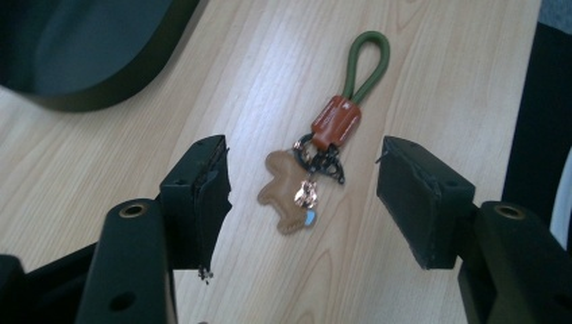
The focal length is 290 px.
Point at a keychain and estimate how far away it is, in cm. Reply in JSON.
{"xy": [294, 165], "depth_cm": 20.6}
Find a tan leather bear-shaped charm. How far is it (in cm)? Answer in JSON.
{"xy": [278, 195], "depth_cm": 20.3}
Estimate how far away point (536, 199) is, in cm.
27.3
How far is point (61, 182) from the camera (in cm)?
21.3
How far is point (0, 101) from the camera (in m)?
0.230
